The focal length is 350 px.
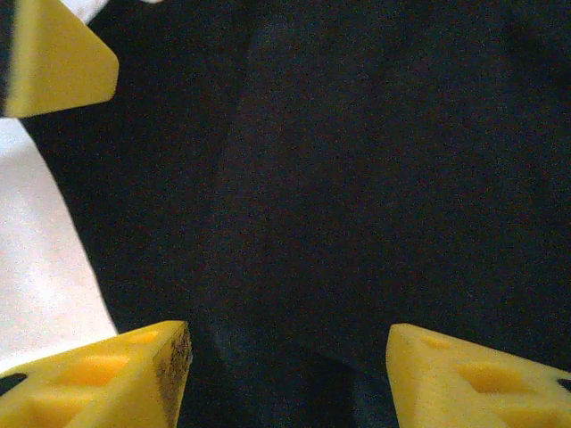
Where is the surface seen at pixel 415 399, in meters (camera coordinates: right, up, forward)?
(0.028, -0.040, 0.075)

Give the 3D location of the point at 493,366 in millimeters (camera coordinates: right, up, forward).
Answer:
(42, -31, 70)

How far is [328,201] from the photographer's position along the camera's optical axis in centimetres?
13.7

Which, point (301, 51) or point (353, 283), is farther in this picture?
point (301, 51)

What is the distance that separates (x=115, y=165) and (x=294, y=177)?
9.1 centimetres

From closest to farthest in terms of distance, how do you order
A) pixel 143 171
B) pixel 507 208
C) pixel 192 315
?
pixel 507 208
pixel 192 315
pixel 143 171

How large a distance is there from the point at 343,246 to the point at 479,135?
2.58 inches

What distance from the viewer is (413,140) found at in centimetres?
13.6

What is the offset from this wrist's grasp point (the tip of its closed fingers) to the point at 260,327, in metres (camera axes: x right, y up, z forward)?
(-0.010, -0.009, 0.039)

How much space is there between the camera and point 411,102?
5.51 inches

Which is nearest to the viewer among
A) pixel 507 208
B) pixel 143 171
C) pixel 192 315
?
pixel 507 208

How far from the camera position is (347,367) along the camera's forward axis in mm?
124

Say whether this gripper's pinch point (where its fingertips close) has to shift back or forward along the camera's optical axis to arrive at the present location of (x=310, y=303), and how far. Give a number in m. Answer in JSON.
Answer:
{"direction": "forward", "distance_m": 0.037}

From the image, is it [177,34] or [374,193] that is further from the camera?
[177,34]

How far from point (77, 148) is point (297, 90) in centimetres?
11.5

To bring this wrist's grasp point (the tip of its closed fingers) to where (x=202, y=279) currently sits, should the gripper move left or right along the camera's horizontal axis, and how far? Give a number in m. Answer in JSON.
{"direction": "left", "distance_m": 0.035}

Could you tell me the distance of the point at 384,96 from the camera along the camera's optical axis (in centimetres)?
14.2

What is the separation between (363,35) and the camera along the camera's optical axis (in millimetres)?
147

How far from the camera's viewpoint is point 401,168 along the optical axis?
5.28 inches

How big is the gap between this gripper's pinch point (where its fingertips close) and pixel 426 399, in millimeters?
37

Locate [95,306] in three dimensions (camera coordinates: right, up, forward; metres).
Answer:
(-0.085, -0.042, 0.158)

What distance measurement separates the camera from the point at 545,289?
0.373ft

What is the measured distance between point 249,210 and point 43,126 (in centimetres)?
12.9

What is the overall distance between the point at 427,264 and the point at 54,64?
130 mm

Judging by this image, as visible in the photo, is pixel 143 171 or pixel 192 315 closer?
pixel 192 315

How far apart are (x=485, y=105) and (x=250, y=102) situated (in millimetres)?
95

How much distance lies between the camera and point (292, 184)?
0.459 feet
